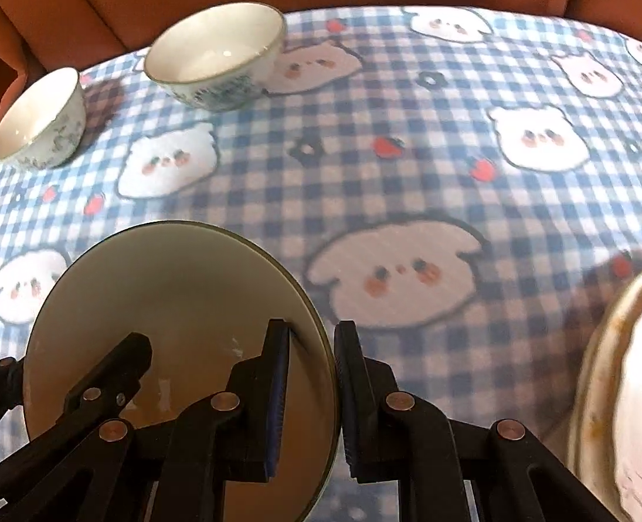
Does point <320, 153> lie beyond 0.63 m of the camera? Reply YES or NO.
NO
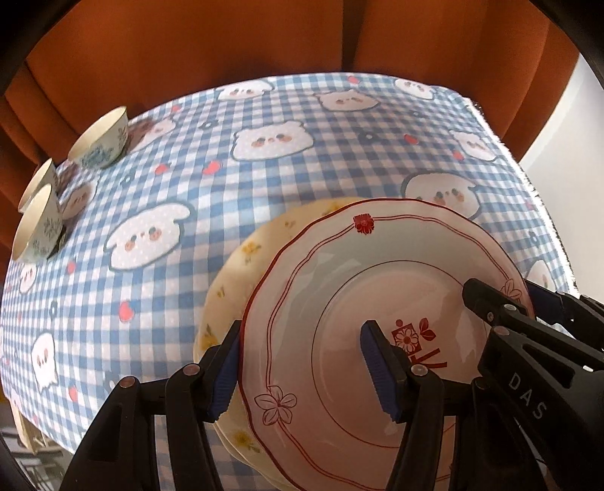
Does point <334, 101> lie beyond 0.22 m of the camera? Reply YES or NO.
YES
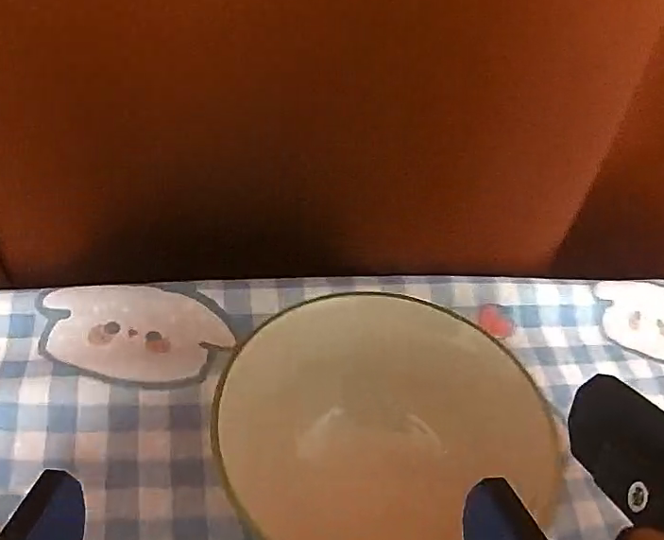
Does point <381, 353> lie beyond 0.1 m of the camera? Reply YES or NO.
YES
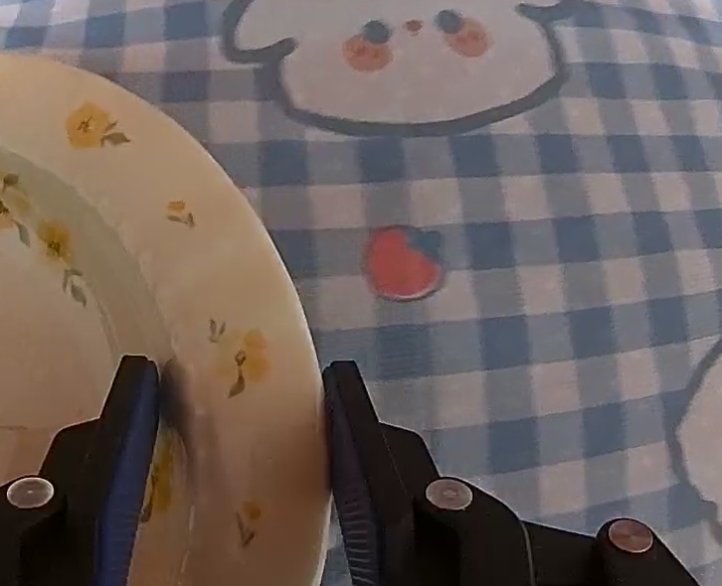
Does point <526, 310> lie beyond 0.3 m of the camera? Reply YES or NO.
NO
